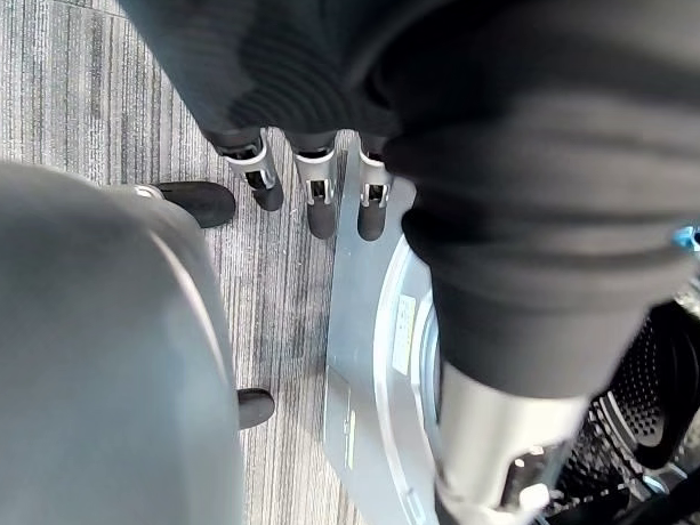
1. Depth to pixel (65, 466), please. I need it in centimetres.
12.1
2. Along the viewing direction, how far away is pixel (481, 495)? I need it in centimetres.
8.6
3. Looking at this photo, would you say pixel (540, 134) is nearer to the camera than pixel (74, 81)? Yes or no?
yes
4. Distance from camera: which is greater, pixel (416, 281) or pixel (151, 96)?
pixel (151, 96)
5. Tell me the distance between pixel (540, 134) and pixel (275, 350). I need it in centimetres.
59.3
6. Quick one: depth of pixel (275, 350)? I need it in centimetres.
60.1
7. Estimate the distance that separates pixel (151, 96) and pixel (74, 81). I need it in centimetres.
8.6
